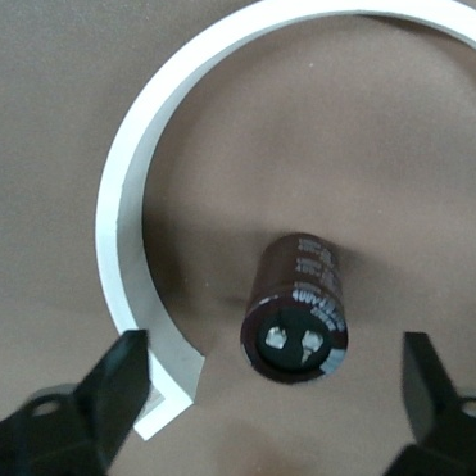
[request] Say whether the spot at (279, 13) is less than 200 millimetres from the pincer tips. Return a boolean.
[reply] true
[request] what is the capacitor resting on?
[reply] a plain brownish surface
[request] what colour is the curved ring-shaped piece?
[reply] white
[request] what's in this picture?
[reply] a dark cylindrical capacitor and a white curved piece sit on a brownish surface, with black gripper fingers at the lower edges.
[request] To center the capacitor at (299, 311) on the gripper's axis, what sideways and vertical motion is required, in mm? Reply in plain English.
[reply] Roughly 8 millimetres to the right and 29 millimetres up.
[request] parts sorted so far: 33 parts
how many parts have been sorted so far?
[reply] 33 parts
